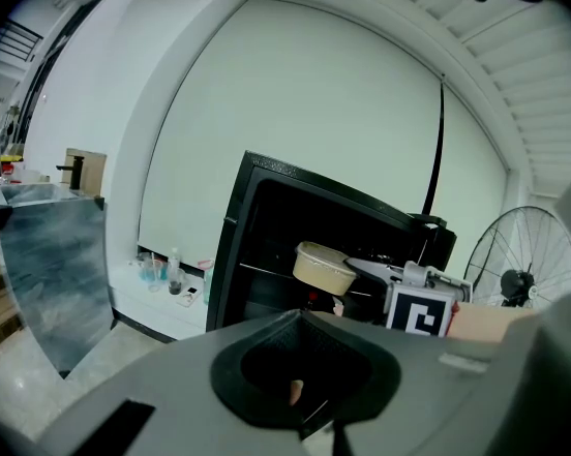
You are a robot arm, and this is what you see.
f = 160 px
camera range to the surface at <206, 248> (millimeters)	800
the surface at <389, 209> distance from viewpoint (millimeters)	247
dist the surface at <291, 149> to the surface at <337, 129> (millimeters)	284
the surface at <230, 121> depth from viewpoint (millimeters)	705
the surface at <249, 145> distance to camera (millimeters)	731
